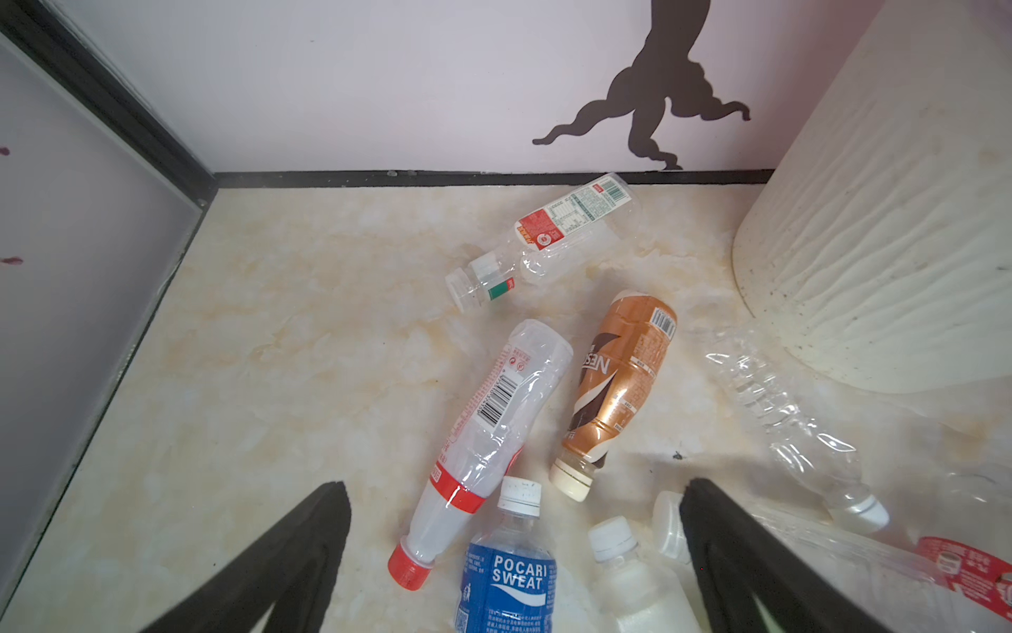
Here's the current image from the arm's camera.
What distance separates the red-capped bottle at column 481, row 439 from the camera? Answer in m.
Close to 0.266 m.
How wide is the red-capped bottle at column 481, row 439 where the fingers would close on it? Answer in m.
It measures about 0.051 m.
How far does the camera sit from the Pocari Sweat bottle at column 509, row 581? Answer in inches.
Estimated at 8.6 in.
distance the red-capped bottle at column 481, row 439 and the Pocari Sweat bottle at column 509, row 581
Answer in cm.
About 8.4 cm apart.
